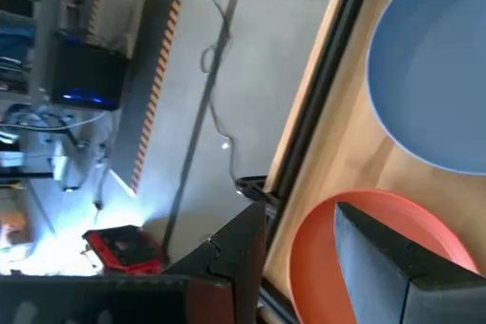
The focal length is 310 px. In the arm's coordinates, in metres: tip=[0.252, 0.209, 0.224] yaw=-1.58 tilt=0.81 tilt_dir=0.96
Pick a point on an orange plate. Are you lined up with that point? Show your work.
Orange plate: at (322, 302)
Spot straight below the gripper: (453, 196)
Error right in the image: about -0.136 m
Error up in the image: about -0.123 m
Image right, in the arm's axes = (cos(yaw), sin(yaw)) = (cos(-1.58), sin(-1.58)) = (-0.009, -1.000)
Image up, in the arm's axes = (-sin(yaw), cos(yaw)) = (1.000, -0.009)
Move = error right * image right + error up * image up = -0.136 * (-0.009, -1.000) + (-0.123) * (1.000, -0.009) = (-0.122, 0.137) m
New position = tip + move = (0.252, 0.209) + (-0.122, 0.137) = (0.130, 0.346) m
Length of the move = sqrt((-0.122)^2 + 0.137^2) = 0.183 m
Lined up (within 0.02 m)? 0.183 >= 0.02, so no
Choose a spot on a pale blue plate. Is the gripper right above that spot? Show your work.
Pale blue plate: at (475, 58)
Spot straight below the gripper: (453, 196)
Error right in the image: about 0.024 m
Error up in the image: about 0.122 m
Image right, in the arm's axes = (cos(yaw), sin(yaw)) = (cos(-1.58), sin(-1.58)) = (-0.009, -1.000)
Image up, in the arm's axes = (-sin(yaw), cos(yaw)) = (1.000, -0.009)
Move = error right * image right + error up * image up = 0.024 * (-0.009, -1.000) + 0.122 * (1.000, -0.009) = (0.122, -0.025) m
New position = tip + move = (0.252, 0.209) + (0.122, -0.025) = (0.374, 0.184) m
Length of the move = sqrt(0.122^2 + (-0.025)^2) = 0.125 m
Lined up (within 0.02 m)? 0.125 >= 0.02, so no
